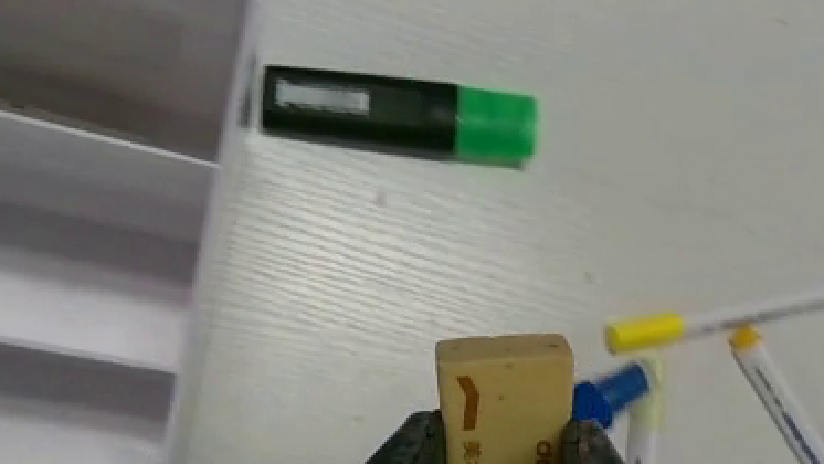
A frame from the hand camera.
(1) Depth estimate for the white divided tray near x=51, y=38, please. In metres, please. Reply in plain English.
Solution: From where the picture was taken, the white divided tray near x=51, y=38 is about 0.256 metres away.
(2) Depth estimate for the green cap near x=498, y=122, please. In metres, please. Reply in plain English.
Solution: From where the picture was taken, the green cap near x=498, y=122 is about 0.338 metres away.
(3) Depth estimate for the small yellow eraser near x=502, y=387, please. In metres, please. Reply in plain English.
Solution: From where the picture was taken, the small yellow eraser near x=502, y=387 is about 0.137 metres away.
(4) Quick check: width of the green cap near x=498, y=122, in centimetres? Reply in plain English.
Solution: The green cap near x=498, y=122 measures 3.1 centimetres across.
